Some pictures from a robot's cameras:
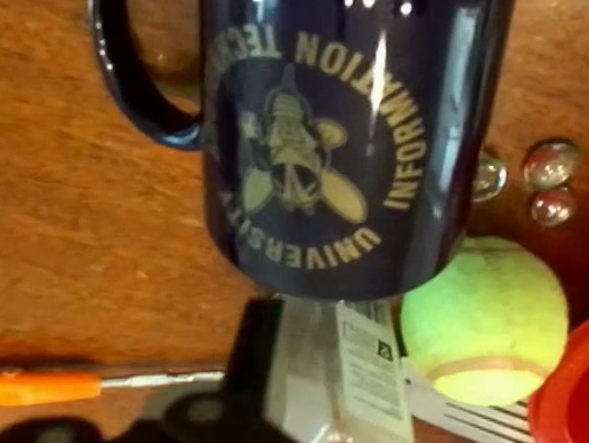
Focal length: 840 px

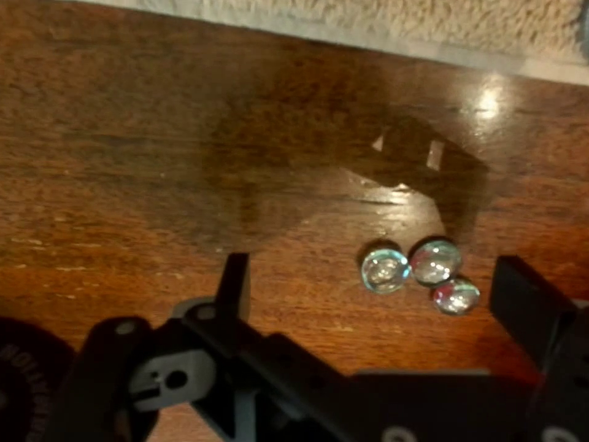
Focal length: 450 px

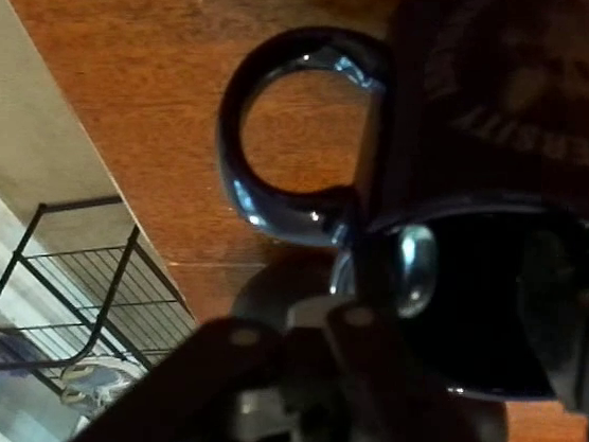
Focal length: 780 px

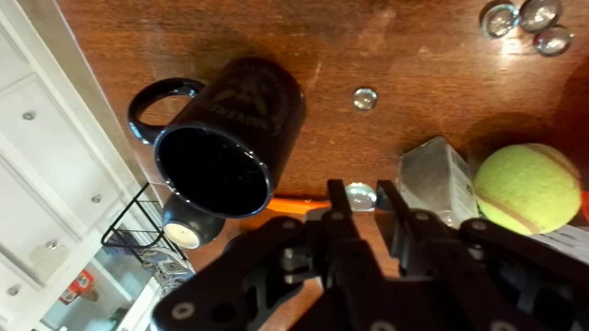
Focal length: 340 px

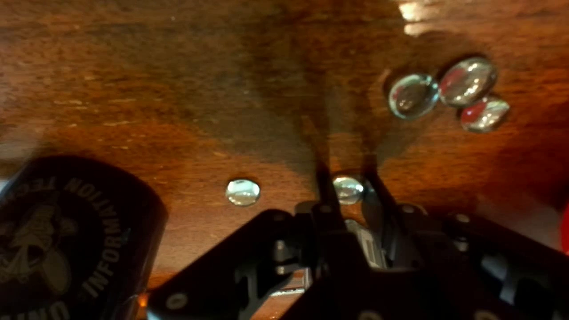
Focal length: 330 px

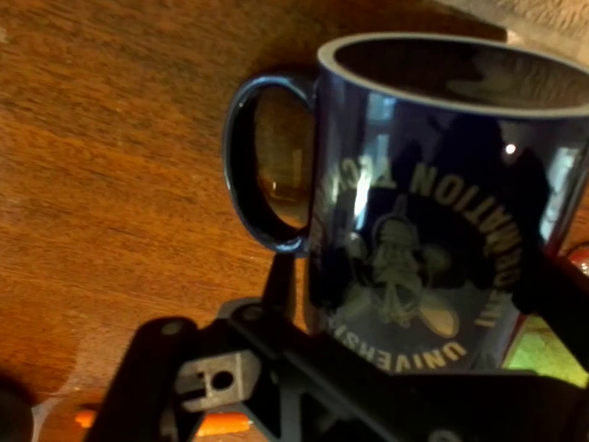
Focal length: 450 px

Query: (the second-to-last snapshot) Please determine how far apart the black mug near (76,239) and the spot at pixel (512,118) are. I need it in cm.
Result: 19.2 cm
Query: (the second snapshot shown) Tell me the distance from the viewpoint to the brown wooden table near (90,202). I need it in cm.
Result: 16.8 cm
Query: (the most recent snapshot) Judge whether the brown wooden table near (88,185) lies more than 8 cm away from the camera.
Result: Yes
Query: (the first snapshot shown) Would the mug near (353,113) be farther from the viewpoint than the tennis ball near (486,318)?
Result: No
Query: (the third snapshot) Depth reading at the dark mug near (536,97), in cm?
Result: 17.0 cm
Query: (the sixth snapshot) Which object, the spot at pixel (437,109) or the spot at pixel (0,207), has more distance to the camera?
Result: The spot at pixel (0,207)
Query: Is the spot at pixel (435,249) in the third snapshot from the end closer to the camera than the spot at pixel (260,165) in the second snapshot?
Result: Yes
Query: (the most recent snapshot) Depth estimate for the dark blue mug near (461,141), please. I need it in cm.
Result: 9.6 cm
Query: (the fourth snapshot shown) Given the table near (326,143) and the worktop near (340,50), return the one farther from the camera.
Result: The table
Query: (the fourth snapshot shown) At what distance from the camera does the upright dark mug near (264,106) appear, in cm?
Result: 22.2 cm
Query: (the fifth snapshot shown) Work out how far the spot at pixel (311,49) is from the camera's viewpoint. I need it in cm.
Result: 12.0 cm
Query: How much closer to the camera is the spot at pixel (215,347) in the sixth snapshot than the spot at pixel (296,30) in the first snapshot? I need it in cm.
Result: 7.2 cm
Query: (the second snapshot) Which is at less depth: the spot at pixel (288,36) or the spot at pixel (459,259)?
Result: The spot at pixel (288,36)
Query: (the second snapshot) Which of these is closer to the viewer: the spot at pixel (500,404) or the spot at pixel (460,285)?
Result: The spot at pixel (500,404)
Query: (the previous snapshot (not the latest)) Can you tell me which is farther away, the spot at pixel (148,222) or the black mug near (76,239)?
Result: The spot at pixel (148,222)
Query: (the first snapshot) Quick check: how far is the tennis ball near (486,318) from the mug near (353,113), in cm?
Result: 12.1 cm
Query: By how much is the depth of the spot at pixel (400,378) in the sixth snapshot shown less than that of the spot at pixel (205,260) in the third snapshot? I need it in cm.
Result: 26.8 cm
